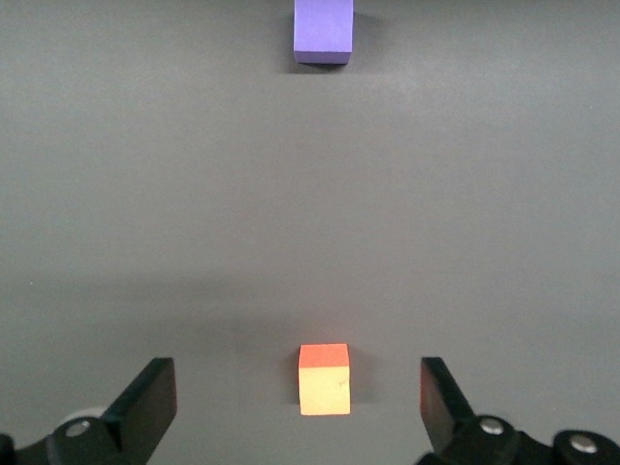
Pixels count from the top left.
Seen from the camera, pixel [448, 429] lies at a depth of 0.117 metres.
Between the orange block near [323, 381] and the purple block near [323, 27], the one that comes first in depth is the purple block.
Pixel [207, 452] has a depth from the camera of 0.591 metres.
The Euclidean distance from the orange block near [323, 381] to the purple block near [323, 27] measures 0.398 metres.
